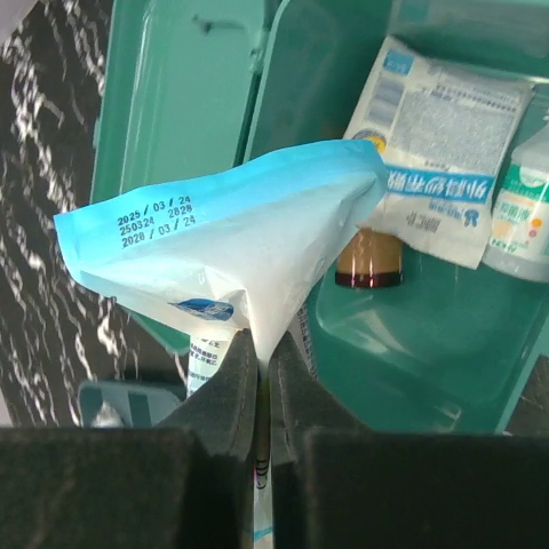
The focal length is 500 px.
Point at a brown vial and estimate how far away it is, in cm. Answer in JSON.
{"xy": [367, 261], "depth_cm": 30.5}
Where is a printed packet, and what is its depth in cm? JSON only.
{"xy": [432, 126], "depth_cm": 28.3}
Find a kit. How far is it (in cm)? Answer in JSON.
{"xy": [472, 332], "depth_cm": 32.1}
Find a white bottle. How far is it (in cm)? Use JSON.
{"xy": [541, 189], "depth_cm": 24.8}
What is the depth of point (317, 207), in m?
0.132
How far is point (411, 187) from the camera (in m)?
0.282
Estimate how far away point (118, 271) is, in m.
0.130
